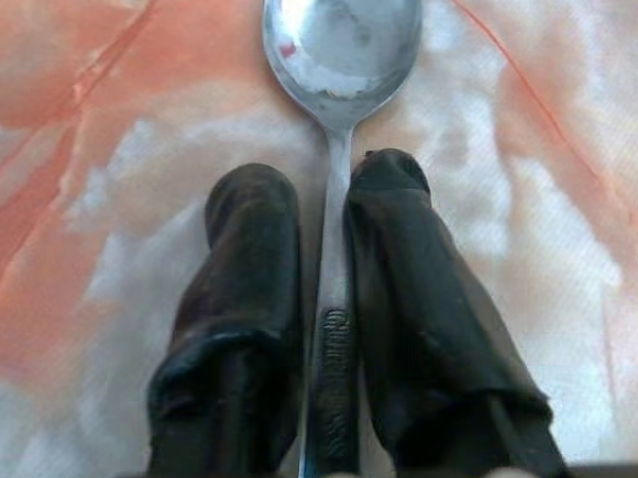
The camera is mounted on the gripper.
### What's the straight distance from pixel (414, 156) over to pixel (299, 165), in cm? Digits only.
2.7

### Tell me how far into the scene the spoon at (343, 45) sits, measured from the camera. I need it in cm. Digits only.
12.0

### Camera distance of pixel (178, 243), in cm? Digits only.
9.4

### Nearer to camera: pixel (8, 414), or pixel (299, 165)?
pixel (8, 414)

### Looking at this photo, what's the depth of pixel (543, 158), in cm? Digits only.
10.7

